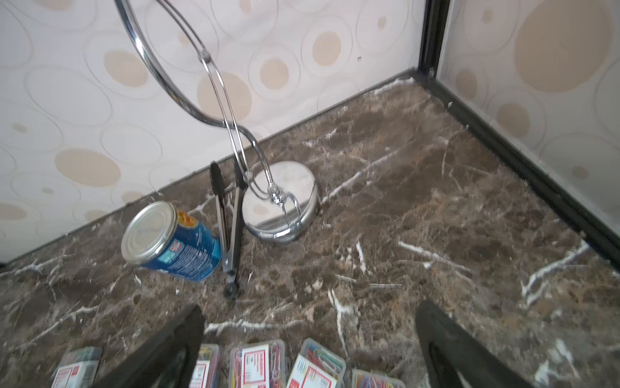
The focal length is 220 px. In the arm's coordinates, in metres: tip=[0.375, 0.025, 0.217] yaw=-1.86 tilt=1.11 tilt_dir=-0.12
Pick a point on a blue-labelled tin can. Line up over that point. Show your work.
Blue-labelled tin can: pixel (166, 243)
Going straight down, the gripper lands at: (363, 343)
Gap right in the picture ≈ -0.227 m
Gap up in the picture ≈ 0.097 m
Picture right, in the arm's axes = (cos(yaw), sin(yaw)) = (cos(-1.86), sin(-1.86)) = (-0.285, -0.958)
Picture up, in the arm's axes = (-sin(yaw), cos(yaw)) = (0.958, -0.285)
Move = gap right × picture right + gap up × picture up = -0.227 × (-0.285, -0.958) + 0.097 × (0.958, -0.285) = (0.158, 0.190) m
Target = tip + move = (0.375, 0.025) + (0.158, 0.190) = (0.533, 0.215) m
Distance to move = √(0.158² + 0.190²) = 0.247 m
Lined up before the move (within 0.02 m)? 0.247 ≥ 0.02, so no
